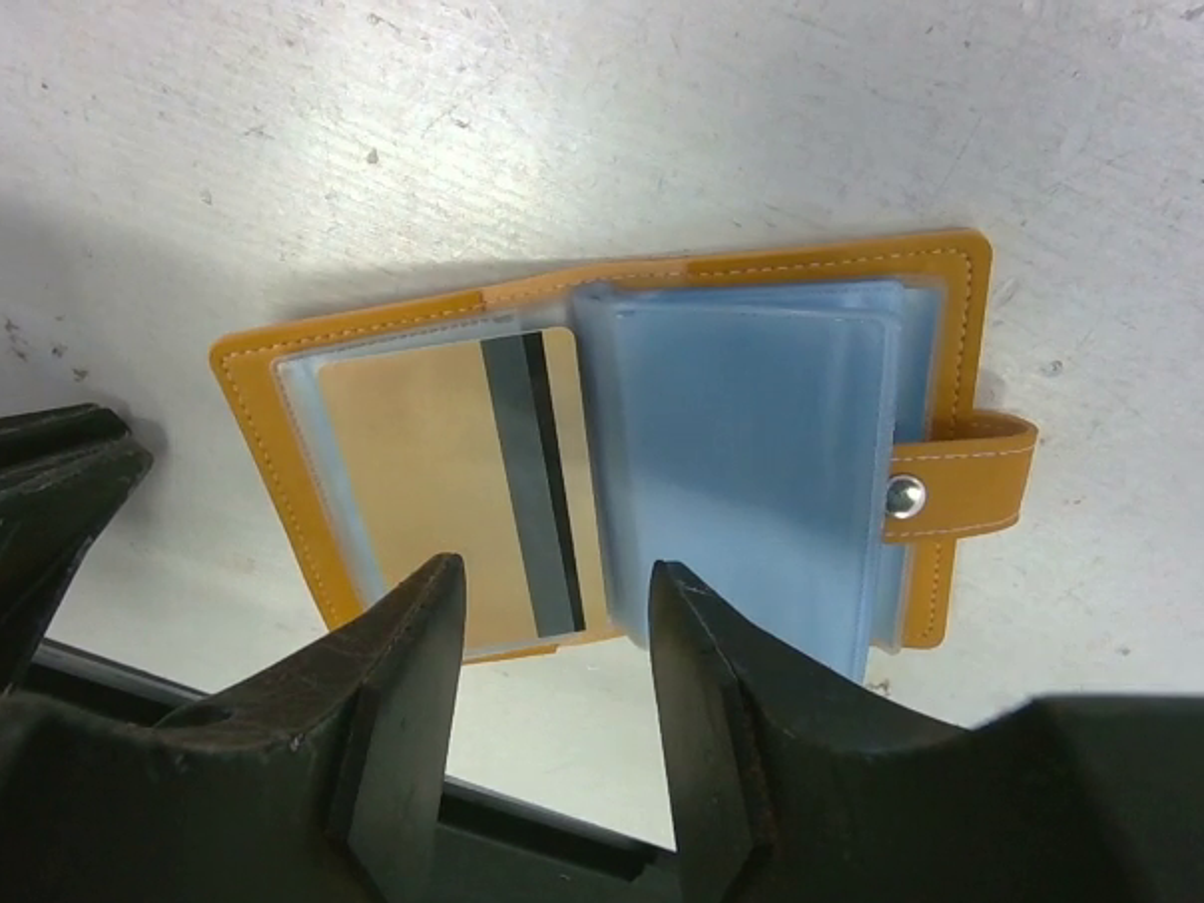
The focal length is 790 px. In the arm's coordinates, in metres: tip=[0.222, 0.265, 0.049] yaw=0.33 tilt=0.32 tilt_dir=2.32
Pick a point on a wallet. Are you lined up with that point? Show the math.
Wallet: pixel (758, 419)
Spot straight below the gripper: (577, 474)
Gap right in the image ~ 0.037 m
Gap up in the image ~ 0.019 m
Image right, in the arm's axes = (cos(yaw), sin(yaw)) = (cos(0.33), sin(0.33)) = (0.946, 0.324)
Image up, in the arm's axes = (-sin(yaw), cos(yaw)) = (-0.324, 0.946)
Move = gap right * image right + gap up * image up = 0.037 * (0.946, 0.324) + 0.019 * (-0.324, 0.946) = (0.029, 0.030) m
Target = tip + move = (0.222, 0.265) + (0.029, 0.030) = (0.251, 0.295) m
Distance to move = sqrt(0.029**2 + 0.030**2) = 0.042 m
Lined up (within 0.02 m)? 0.042 >= 0.02, so no
